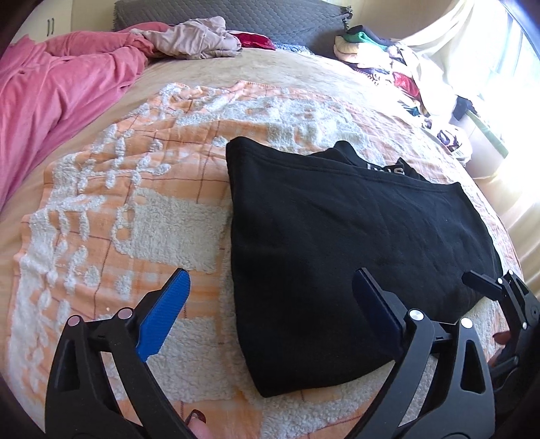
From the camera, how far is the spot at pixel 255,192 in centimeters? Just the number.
17.7
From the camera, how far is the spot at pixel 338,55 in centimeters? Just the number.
135.3
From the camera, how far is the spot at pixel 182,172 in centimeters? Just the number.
20.8
